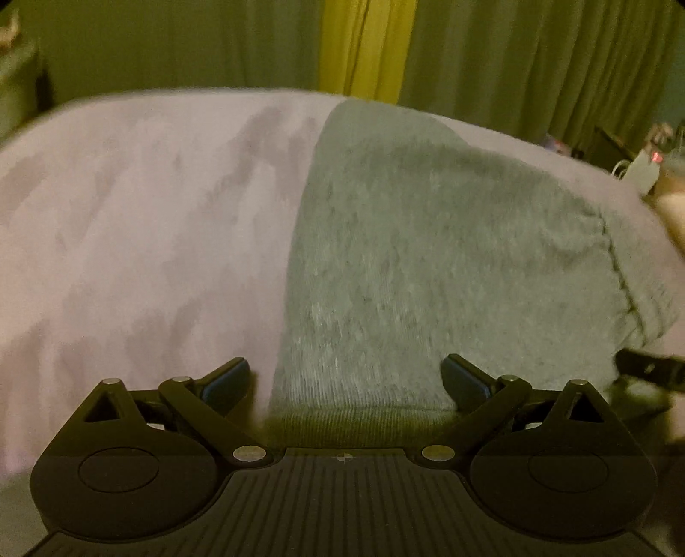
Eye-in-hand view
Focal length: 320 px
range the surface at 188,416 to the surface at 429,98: 126.5 centimeters
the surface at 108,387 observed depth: 7.8 centimeters
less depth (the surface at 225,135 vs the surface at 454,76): the surface at 225,135
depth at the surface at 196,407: 7.9 centimeters
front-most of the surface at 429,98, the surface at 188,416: the surface at 188,416
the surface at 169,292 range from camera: 19.2 centimeters
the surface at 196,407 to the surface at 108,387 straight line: 3.4 centimeters
